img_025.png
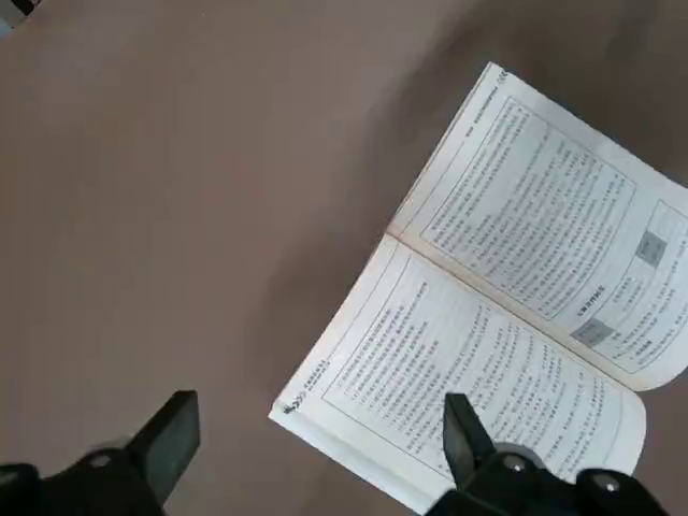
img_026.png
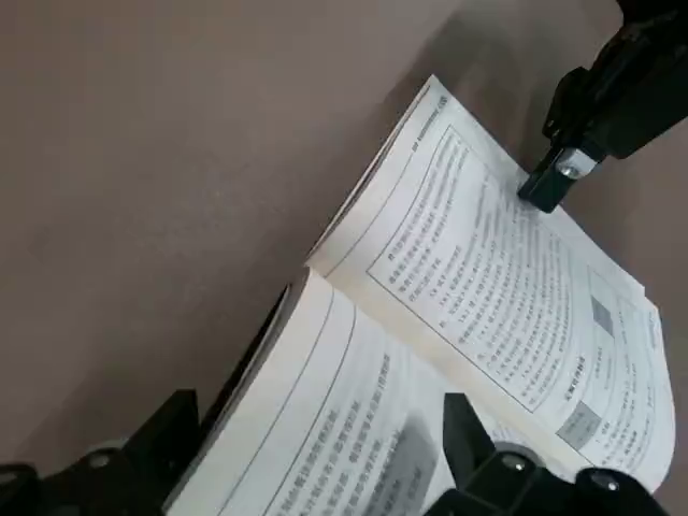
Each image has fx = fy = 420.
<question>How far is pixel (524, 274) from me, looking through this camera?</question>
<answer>23.9 centimetres.</answer>
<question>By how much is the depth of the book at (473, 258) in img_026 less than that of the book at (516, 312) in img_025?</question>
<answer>9.5 centimetres.</answer>
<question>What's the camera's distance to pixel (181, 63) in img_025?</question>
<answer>32.2 centimetres.</answer>
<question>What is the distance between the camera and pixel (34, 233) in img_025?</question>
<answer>30.3 centimetres.</answer>
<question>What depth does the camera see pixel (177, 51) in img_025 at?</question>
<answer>32.2 centimetres.</answer>
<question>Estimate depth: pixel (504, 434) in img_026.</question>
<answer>19.7 centimetres.</answer>
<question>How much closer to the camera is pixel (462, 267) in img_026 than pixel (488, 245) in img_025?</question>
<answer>9.7 centimetres.</answer>
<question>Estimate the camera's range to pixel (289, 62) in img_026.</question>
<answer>21.7 centimetres.</answer>
